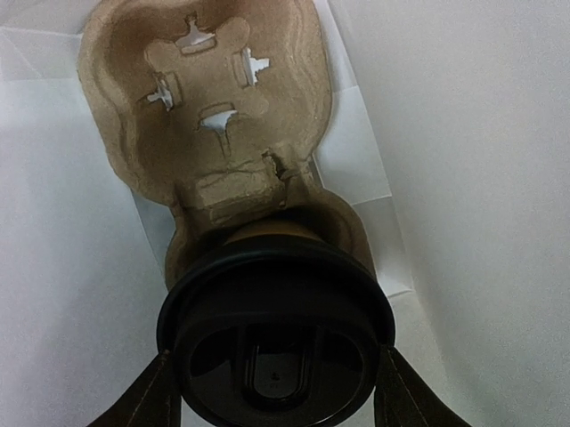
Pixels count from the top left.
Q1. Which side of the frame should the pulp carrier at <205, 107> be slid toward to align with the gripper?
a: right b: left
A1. a

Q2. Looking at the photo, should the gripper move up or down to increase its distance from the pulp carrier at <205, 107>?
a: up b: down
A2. b

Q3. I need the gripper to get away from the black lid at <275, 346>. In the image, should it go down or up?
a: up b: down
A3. b

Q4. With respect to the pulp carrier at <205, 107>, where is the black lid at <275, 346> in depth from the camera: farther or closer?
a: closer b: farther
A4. a

